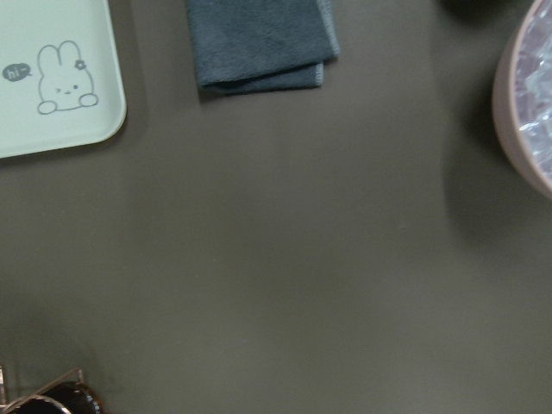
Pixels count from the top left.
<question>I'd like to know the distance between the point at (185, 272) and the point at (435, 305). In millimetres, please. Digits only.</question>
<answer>234</answer>
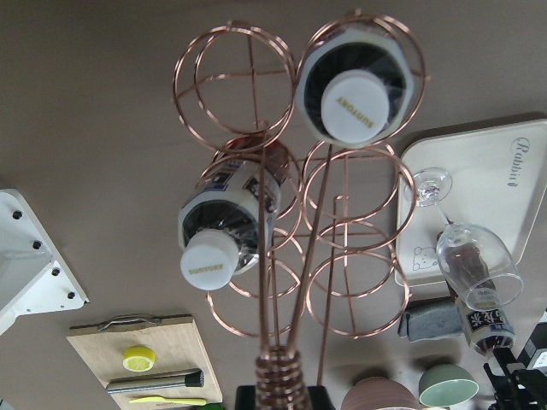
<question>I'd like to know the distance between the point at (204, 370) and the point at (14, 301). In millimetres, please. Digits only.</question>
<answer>397</answer>
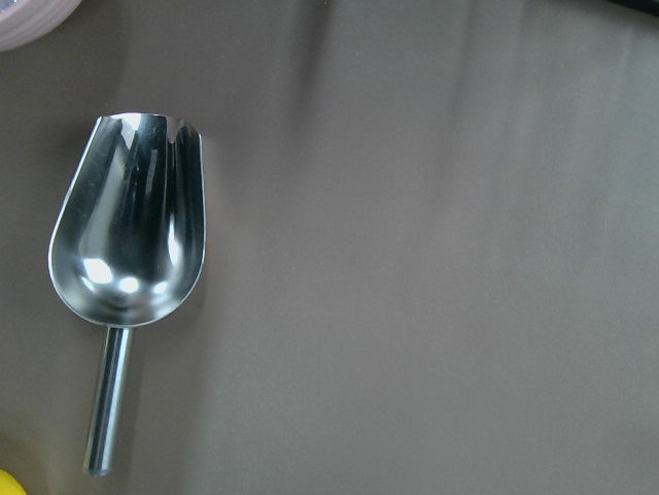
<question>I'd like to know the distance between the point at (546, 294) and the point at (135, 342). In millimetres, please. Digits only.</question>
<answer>319</answer>
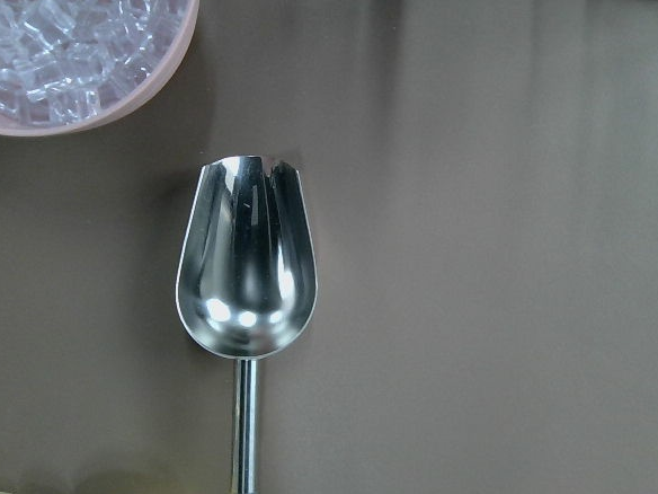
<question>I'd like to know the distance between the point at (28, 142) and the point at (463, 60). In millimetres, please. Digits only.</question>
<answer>333</answer>
